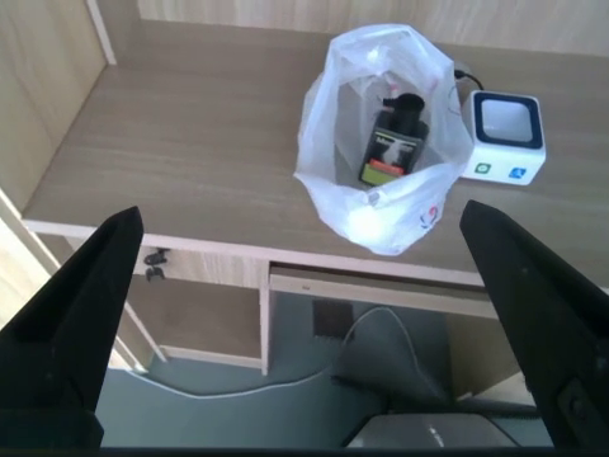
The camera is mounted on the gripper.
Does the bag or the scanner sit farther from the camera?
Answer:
The scanner.
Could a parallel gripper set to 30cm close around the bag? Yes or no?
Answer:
Yes.
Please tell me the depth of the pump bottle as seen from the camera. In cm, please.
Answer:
48.8cm.
